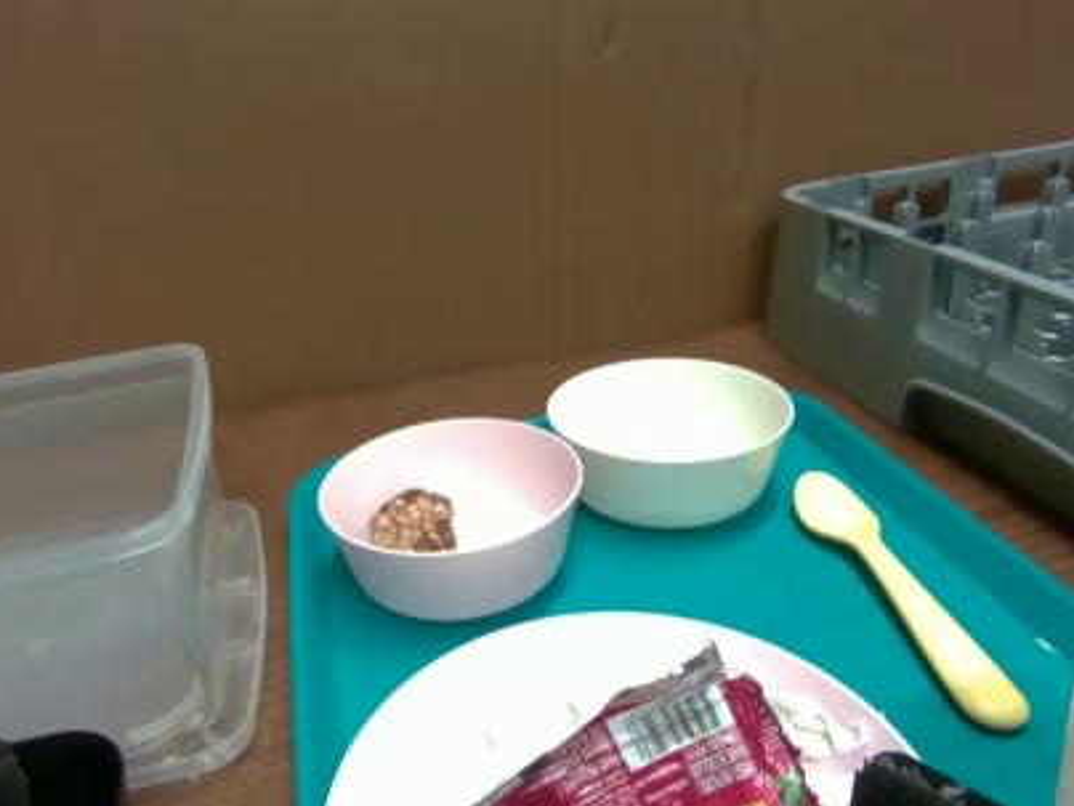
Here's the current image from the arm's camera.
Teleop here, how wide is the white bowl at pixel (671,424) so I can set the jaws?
9.3 cm
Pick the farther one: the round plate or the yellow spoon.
the yellow spoon
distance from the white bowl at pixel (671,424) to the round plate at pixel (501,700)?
22.5 cm
